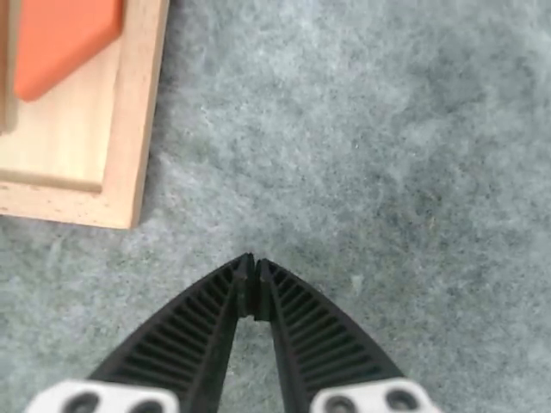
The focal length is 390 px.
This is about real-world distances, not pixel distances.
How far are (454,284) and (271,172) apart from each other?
0.077 m

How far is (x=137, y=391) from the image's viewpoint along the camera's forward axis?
73 millimetres

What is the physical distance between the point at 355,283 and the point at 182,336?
0.222ft

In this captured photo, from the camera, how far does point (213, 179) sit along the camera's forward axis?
13.0cm

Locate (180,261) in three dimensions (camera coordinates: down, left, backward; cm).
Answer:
(2.0, 3.0, -13.0)

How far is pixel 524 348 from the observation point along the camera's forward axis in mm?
144

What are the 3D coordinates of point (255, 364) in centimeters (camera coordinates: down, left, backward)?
(5.5, 0.5, -13.2)

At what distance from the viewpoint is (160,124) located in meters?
0.127

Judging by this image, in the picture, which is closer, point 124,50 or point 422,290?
point 124,50

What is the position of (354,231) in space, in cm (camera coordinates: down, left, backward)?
(1.0, -2.9, -13.6)

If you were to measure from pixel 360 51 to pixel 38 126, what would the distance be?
108 millimetres

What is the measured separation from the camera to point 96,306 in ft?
0.418

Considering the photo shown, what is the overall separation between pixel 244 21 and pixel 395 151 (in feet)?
0.221

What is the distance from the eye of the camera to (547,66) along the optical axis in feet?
0.463

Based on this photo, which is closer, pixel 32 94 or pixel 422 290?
pixel 32 94

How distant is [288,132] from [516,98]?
0.083 meters

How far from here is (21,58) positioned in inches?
4.50

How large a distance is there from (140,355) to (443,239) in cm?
10.7

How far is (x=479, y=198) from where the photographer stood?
0.463 feet

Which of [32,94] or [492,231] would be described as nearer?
[32,94]

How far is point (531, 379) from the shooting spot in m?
0.145
